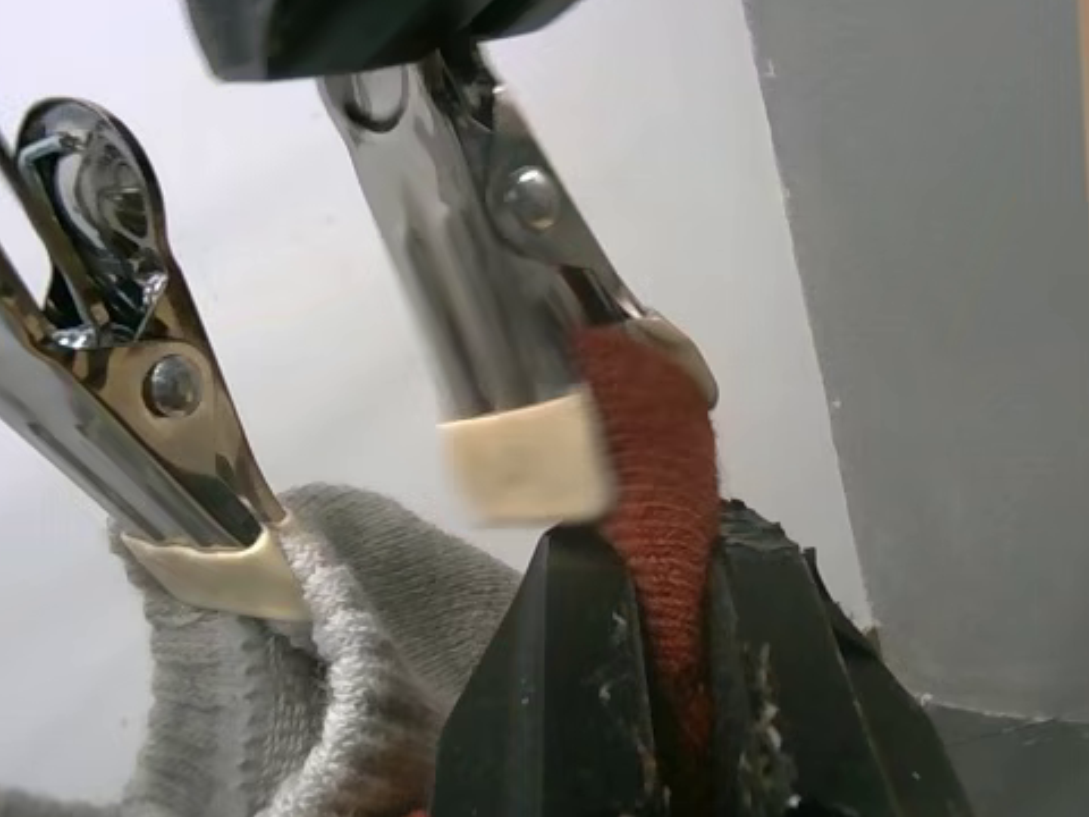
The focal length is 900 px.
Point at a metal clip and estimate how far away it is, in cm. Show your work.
Position in the image: (502, 264)
Endpoints: (450, 48), (611, 501)
Apparent span = sqrt((611 - 450)^2 + (501 - 48)^2) = 481 px
Physical span: about 4.4 cm
Depth = focal length * physical span / apparent span = 900 * 4.4 / 481 = 8.2 cm
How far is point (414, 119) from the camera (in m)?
0.084
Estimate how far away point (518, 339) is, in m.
0.086
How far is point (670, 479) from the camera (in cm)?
8.2
